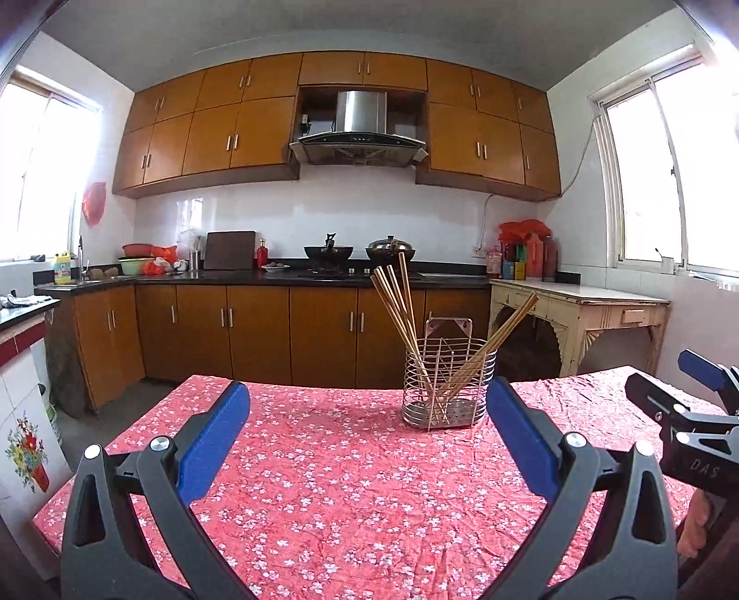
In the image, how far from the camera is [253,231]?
1.941 metres

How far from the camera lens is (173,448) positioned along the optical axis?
62 millimetres

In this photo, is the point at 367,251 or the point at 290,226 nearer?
the point at 367,251

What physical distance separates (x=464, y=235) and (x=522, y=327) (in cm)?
84.6

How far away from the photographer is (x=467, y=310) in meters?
1.572

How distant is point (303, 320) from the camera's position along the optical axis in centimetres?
151.5

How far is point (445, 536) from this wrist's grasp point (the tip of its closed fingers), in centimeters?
22.2

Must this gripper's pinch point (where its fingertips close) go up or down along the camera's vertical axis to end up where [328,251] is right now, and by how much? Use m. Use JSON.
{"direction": "up", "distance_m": 0.313}

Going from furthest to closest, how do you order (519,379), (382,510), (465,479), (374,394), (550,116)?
(550,116)
(519,379)
(374,394)
(465,479)
(382,510)

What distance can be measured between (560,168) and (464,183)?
833 mm

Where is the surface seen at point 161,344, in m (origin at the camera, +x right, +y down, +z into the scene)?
(-1.346, 0.286, 1.480)

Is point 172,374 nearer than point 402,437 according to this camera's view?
No

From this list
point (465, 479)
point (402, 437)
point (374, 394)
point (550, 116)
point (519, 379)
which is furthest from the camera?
point (550, 116)

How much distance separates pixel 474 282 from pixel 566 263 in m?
0.872

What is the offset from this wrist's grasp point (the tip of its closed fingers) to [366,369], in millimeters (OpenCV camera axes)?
(-15, 361, 1456)

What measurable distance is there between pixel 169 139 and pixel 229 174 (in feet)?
2.067

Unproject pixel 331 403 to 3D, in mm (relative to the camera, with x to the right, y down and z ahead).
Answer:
(-66, 184, 483)

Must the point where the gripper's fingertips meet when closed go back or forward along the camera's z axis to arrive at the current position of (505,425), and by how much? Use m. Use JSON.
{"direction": "back", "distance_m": 0.037}

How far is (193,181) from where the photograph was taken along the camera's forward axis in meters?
1.666

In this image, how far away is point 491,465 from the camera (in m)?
0.308

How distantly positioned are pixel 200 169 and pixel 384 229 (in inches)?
54.38

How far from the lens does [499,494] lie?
25.1 cm

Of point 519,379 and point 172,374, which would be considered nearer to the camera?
point 519,379

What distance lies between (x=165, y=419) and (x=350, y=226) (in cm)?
182.2

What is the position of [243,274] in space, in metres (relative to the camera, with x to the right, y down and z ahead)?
(-0.780, -0.160, 1.656)

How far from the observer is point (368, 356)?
1574mm

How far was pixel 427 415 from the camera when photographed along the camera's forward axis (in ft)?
1.359
